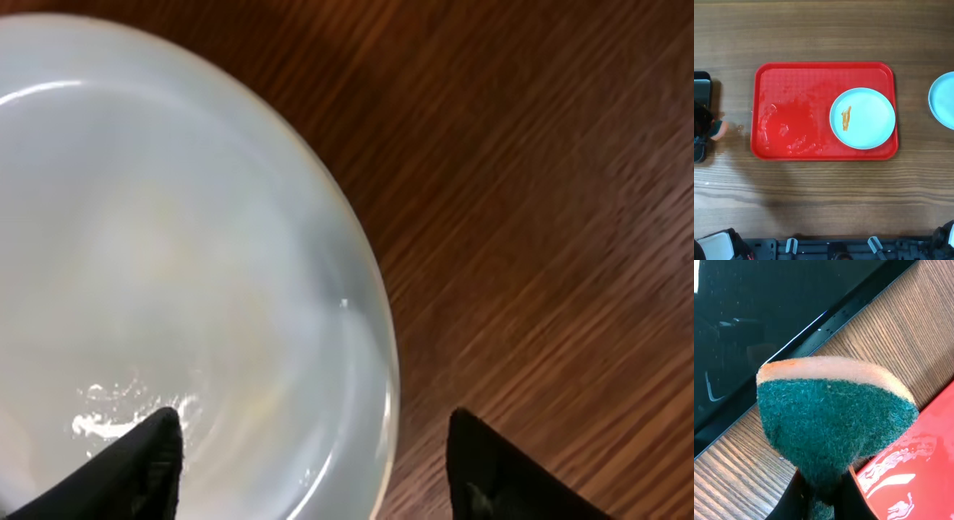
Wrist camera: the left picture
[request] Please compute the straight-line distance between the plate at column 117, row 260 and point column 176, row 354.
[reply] The distance is about 33 millimetres.
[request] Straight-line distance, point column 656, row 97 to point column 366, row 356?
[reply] ~97 millimetres
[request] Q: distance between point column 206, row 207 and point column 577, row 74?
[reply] My estimate is 103 millimetres.
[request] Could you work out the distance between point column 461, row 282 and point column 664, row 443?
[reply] Best guess: 70 millimetres.
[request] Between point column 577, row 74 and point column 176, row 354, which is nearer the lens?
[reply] Point column 577, row 74, I think.
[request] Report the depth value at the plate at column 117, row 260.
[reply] Maybe 136 millimetres.
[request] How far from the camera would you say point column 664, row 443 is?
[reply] Depth: 132 millimetres.
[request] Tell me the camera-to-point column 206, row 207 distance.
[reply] It's about 131 millimetres away.
